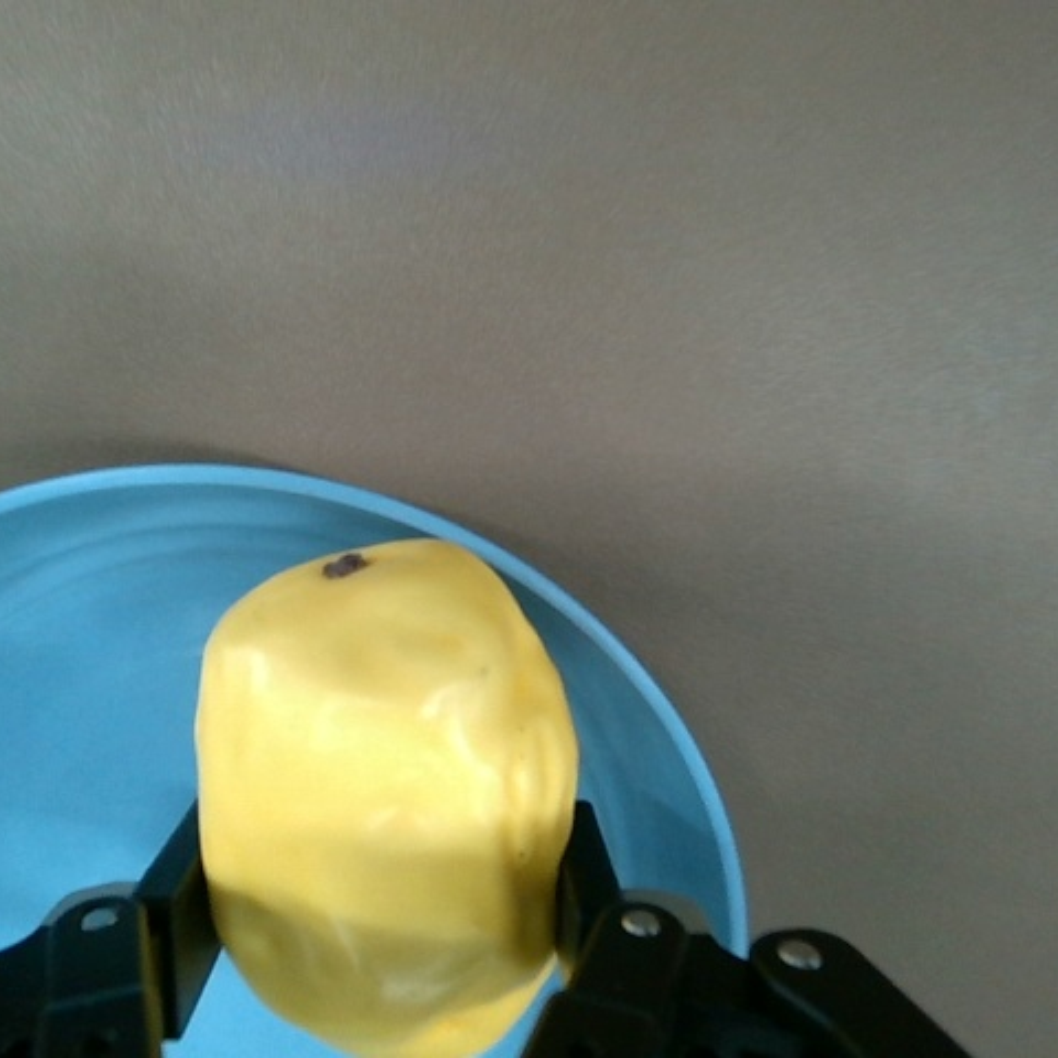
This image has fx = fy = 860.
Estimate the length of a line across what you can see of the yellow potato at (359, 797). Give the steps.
Actual span ≈ 5.7 cm
Edges: (199, 797), (574, 797)
Apparent span = 574 − 199 = 375 px
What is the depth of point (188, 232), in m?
0.15
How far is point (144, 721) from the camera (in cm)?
16.8
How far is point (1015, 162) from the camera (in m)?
0.16
